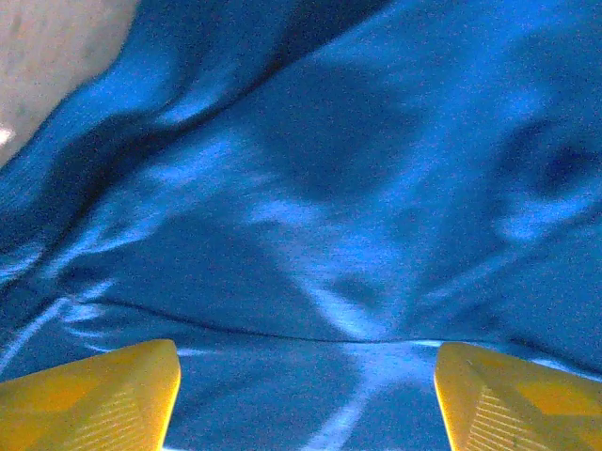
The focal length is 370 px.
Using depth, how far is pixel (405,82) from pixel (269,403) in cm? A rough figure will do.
Around 17 centimeters.
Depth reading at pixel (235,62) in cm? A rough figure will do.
Around 10 centimeters.
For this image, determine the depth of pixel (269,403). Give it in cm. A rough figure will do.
Around 19 centimeters.
